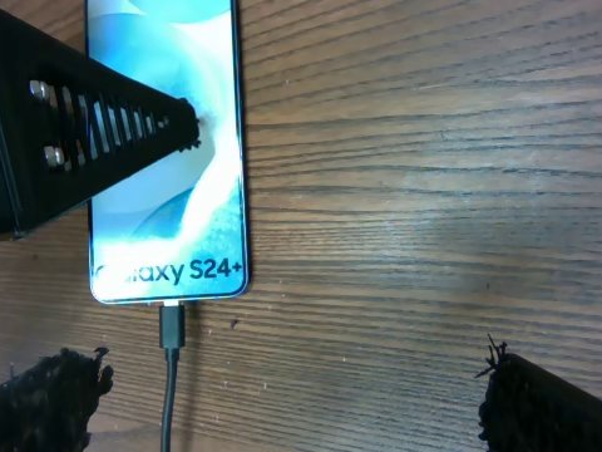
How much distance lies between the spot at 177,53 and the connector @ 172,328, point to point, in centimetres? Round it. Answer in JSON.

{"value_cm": 14}

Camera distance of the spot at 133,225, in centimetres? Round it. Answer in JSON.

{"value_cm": 21}

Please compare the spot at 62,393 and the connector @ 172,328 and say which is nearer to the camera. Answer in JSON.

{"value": "spot at 62,393"}

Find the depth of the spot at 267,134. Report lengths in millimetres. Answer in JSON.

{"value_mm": 201}

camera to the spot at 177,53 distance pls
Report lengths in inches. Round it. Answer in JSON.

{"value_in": 8}

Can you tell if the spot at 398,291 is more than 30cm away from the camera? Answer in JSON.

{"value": false}

